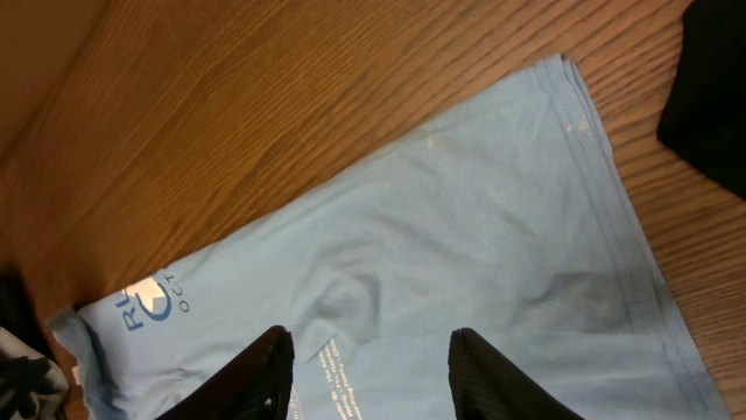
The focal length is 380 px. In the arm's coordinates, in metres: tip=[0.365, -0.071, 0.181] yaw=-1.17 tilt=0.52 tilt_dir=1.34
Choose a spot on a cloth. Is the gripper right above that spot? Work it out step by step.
Cloth: pixel (472, 231)
Spot straight below the gripper: (485, 227)
Offset right in the image: about -0.008 m
Offset up in the image: about -0.004 m
Image right, in the arm's axes = (cos(yaw), sin(yaw)) = (cos(-1.17), sin(-1.17)) = (0.390, -0.921)
Image up, in the arm's axes = (-sin(yaw), cos(yaw)) = (0.921, 0.390)
Move = offset right * image right + offset up * image up = -0.008 * (0.390, -0.921) + (-0.004) * (0.921, 0.390) = (-0.007, 0.006) m
Goal = tip + move = (0.365, -0.071) + (-0.007, 0.006) = (0.358, -0.065) m
Length of the move = sqrt((-0.007)^2 + 0.006^2) = 0.009 m
Lined up (within 0.02 m)? 0.009 < 0.02, so yes
